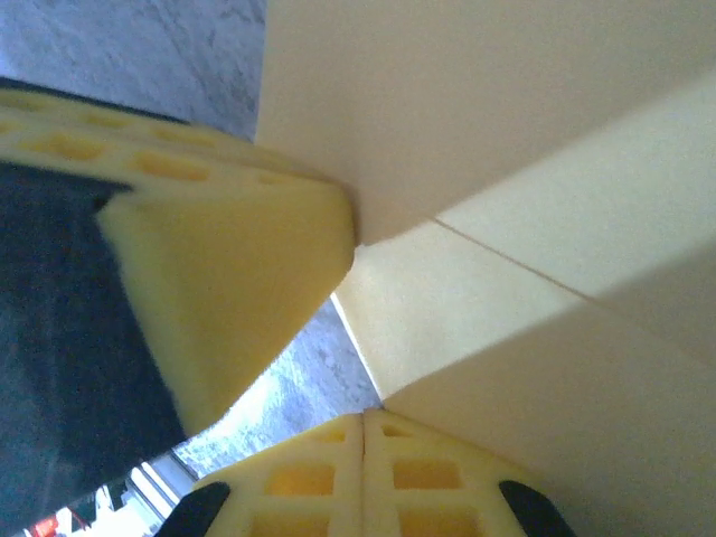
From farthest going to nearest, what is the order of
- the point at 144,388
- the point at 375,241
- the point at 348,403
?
the point at 348,403, the point at 375,241, the point at 144,388

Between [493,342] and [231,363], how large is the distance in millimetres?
40

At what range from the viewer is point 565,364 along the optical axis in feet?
0.204

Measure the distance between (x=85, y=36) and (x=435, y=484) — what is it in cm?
13.8

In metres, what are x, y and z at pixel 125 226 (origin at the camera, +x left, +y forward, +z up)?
(0.024, 0.045, 0.004)

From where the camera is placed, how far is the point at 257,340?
0.202 feet

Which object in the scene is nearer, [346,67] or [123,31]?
[346,67]

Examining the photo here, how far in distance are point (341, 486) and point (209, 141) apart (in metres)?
0.061

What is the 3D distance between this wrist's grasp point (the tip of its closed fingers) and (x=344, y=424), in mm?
11

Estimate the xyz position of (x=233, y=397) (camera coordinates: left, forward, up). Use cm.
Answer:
(1.8, 6.1, -1.8)

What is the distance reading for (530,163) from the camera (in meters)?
0.056

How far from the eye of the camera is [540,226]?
0.190 ft

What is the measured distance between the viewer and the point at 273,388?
0.115 metres

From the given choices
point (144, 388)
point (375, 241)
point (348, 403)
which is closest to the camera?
point (144, 388)

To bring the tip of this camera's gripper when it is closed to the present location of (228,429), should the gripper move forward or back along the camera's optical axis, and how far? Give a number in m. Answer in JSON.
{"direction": "forward", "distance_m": 0.049}

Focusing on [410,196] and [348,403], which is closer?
[410,196]

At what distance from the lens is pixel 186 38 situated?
90 millimetres

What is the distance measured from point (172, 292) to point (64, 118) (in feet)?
0.132

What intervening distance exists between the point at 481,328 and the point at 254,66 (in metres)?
0.062

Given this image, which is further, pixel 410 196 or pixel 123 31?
pixel 123 31

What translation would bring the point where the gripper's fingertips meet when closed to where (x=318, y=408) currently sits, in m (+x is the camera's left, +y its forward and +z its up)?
(0.011, 0.012, 0.002)

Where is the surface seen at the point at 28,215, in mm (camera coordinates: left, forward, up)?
(32, 42, 5)

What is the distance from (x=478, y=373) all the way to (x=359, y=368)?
27mm

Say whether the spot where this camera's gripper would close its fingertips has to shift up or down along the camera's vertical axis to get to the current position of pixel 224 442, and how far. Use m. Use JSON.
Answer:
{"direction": "down", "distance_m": 0.024}

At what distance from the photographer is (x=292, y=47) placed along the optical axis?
0.074 meters

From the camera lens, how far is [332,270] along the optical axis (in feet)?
0.240

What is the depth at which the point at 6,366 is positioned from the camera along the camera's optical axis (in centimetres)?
4.7
